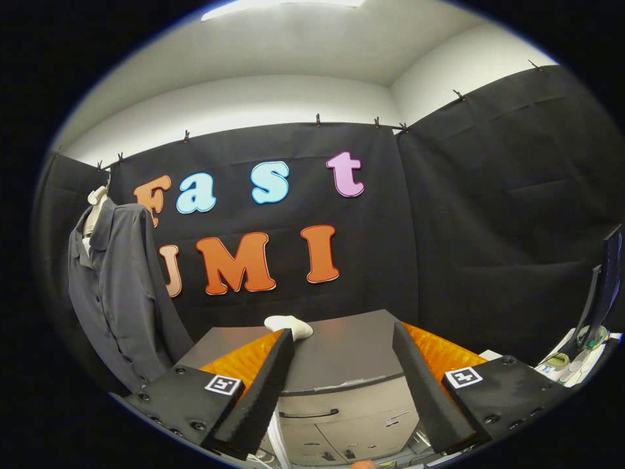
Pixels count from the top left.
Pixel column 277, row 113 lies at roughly 132.0 cm from the camera.
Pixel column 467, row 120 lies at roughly 68.0 cm from the camera.
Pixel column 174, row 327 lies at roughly 38.9 cm from the camera.
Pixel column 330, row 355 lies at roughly 36.6 cm from the camera.
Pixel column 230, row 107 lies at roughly 125.4 cm from the camera.
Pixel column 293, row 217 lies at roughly 107.7 cm from the camera.
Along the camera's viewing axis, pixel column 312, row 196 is 109.8 cm out.
